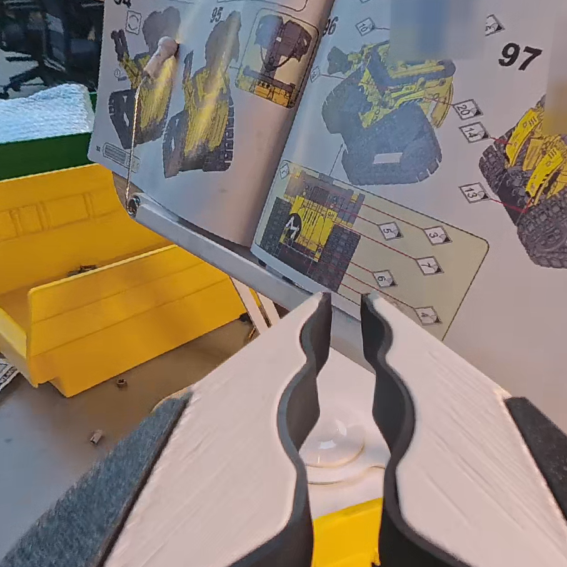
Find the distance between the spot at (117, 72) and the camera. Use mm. 350 mm
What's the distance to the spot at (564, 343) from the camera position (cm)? 14.1 cm
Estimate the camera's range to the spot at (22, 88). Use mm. 4691 mm
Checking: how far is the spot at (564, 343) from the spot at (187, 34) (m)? 0.259 m
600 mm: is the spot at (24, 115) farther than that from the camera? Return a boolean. True
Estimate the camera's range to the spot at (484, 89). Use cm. 17.1 cm
